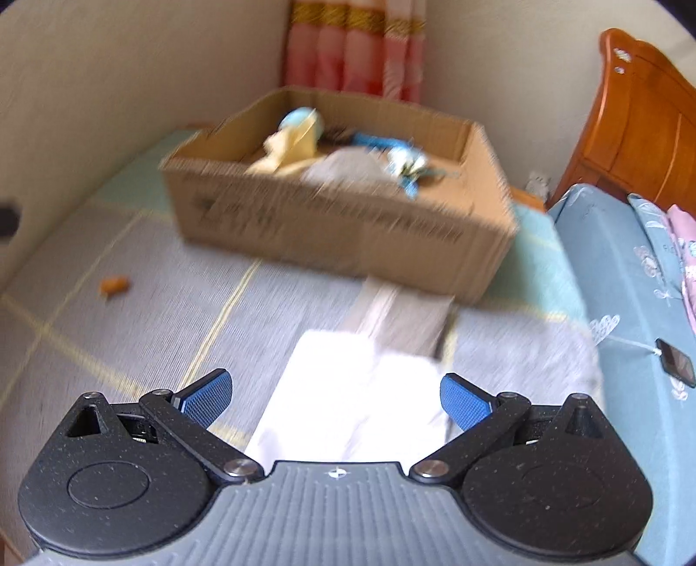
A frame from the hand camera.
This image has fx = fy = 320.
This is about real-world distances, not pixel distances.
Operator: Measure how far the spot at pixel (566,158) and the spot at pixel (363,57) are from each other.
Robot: 33.7 inches.
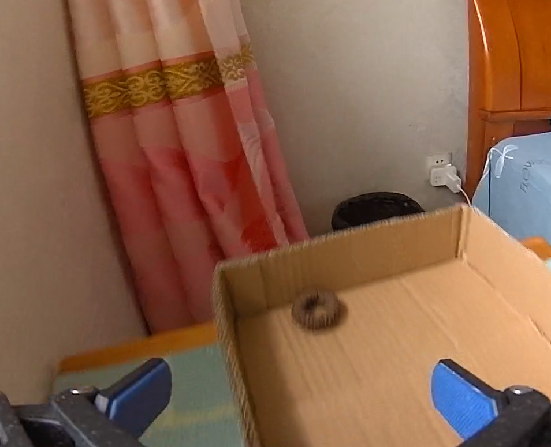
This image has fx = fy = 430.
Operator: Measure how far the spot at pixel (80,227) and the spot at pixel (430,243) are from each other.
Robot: 17.8 inches.
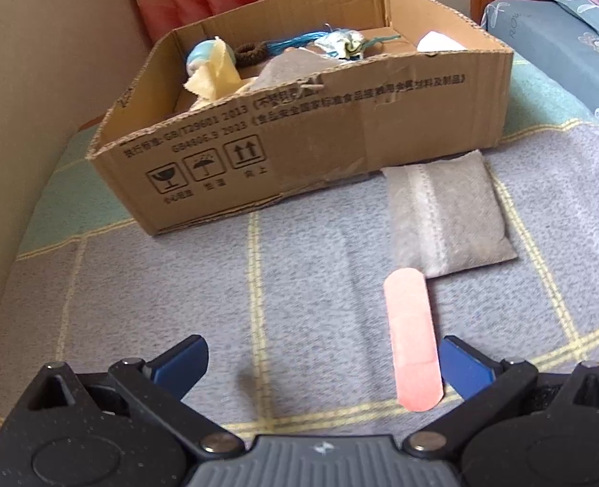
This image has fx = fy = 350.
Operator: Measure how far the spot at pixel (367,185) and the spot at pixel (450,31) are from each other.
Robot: 5.6 inches.
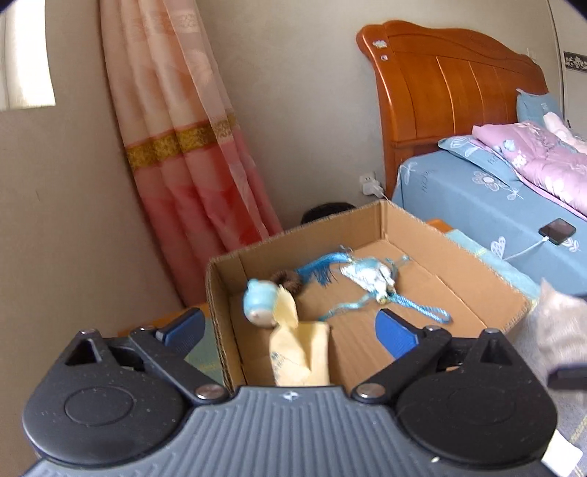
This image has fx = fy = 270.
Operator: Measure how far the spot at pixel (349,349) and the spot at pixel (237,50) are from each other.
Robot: 41.2 inches.
